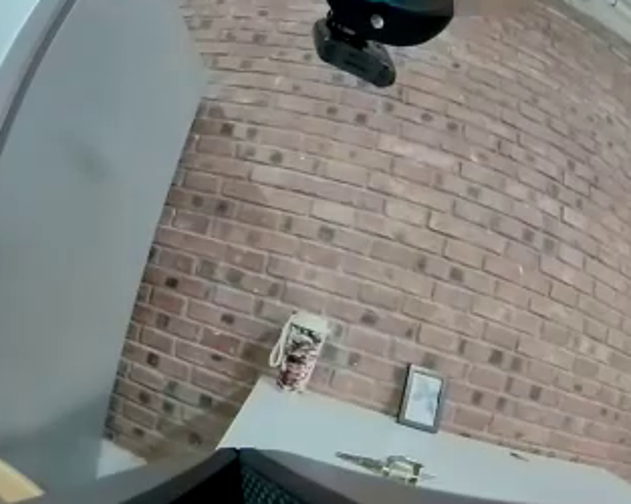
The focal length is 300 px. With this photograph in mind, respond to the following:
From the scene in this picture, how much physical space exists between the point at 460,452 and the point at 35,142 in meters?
0.979

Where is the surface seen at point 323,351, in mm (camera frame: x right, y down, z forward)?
(27, 248, 749)

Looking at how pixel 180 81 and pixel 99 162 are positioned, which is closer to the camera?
pixel 99 162

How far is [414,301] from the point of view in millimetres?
783

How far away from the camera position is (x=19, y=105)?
0.255m

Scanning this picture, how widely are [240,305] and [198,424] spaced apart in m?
0.353

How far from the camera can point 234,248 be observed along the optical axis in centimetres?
77.6

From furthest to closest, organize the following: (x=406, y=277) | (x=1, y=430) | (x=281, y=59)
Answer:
(x=281, y=59) > (x=406, y=277) > (x=1, y=430)

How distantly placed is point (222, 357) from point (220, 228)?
344 mm

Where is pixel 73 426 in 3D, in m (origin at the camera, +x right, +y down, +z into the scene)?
(-0.525, 0.384, 0.465)

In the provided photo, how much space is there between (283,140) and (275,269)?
0.354 m

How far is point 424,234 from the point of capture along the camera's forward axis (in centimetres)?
81.1

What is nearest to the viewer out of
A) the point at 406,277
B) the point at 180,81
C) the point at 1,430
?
the point at 1,430

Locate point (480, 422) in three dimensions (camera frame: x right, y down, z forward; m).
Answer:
(0.474, 0.436, 0.745)

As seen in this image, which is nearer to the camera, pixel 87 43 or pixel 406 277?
pixel 87 43

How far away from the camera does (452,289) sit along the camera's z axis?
2.606 feet

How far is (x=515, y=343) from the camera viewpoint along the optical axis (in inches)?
30.88

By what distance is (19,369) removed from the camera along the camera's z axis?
0.309 m

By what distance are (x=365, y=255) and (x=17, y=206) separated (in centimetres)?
72.6

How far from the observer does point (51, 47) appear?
0.907 feet

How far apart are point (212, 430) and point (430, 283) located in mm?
692

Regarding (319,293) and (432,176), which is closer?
(319,293)

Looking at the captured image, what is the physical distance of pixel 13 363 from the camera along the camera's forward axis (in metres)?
0.296
